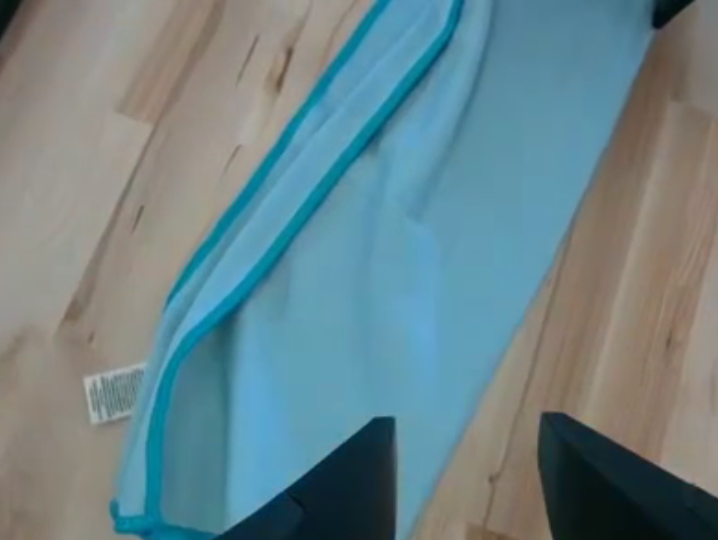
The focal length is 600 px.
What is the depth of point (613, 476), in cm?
7.9
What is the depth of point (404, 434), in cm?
29.5
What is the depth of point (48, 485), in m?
0.279
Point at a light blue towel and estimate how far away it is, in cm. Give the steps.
Location: (358, 284)
Edges: (243, 191), (512, 332)
Span in pixels = √((512 − 243)² + (332 − 191)²) = 304 px
Real span ≈ 15.8 cm
Depth = focal length × real span ÷ span in pixels = 600 × 15.8 ÷ 304 = 31.2 cm
